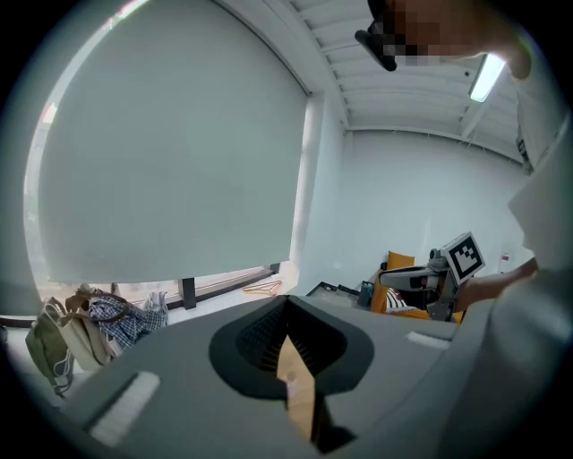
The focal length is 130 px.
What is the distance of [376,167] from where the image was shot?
5.975 feet

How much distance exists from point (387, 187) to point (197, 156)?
2.337 meters

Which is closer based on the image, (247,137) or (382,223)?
(247,137)

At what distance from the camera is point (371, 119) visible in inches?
65.27

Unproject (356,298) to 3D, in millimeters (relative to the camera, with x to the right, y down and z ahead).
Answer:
(1123, 1129, 1879)

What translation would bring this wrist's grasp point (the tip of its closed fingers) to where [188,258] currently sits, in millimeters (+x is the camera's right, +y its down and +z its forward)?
(-542, 110, 522)

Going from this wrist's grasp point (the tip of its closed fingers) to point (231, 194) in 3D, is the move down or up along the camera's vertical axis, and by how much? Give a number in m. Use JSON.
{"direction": "up", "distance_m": 0.258}

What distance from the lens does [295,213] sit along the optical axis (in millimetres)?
1356

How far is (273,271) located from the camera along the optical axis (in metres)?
1.477

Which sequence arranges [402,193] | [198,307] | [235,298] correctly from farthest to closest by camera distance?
[402,193] → [235,298] → [198,307]

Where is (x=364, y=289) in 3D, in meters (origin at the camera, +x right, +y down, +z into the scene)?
(1.115, 0.865, 1.676)

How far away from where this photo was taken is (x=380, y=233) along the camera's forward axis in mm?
1810

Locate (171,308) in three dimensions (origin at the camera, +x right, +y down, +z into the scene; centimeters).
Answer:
(-71.9, 50.2, 61.5)

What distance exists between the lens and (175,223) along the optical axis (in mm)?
557

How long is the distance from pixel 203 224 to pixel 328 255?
6.175 ft

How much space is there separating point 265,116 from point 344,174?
168.7 centimetres

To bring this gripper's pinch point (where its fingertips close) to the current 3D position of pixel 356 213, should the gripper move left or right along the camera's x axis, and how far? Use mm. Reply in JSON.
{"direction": "right", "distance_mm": 1103}

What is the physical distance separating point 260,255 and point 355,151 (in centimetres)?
226.1

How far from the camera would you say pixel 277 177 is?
3.531ft

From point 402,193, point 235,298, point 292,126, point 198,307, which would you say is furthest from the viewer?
point 402,193

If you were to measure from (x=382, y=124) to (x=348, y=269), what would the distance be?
2453 mm

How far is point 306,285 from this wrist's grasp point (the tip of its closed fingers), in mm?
1640

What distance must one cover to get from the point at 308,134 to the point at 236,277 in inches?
64.67

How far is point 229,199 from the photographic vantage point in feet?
2.537

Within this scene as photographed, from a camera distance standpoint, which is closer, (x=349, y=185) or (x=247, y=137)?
(x=247, y=137)

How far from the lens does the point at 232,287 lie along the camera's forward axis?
1.025 metres

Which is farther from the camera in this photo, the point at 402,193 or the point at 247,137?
the point at 402,193
